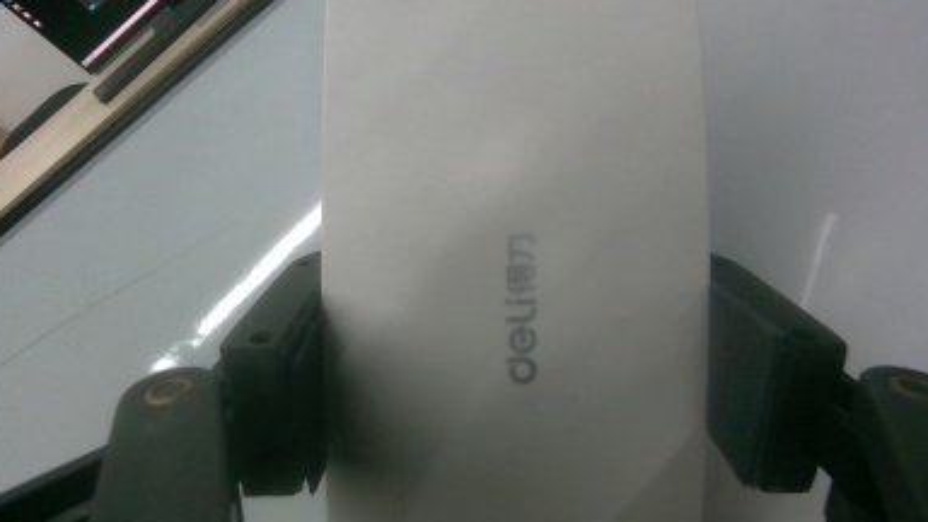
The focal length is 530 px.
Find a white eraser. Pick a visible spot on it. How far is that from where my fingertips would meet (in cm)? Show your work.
Where the fingertips would meet: at (504, 279), depth ≈ 11.2 cm
White eraser: at (511, 199), depth ≈ 8.7 cm
Ahead = object depth - fingertip depth = 8.7 - 11.2 = -2.5 cm
Right of the fingertips ≈ -0.1 cm
Down from the fingertips ≈ -1.5 cm
Straight-line distance = √(ahead² + right² + down²) = √((-2.5)² + (-0.1)² + (-1.5)²) = 2.9 cm
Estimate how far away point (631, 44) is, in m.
0.089
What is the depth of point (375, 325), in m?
0.085
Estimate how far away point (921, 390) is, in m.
0.064
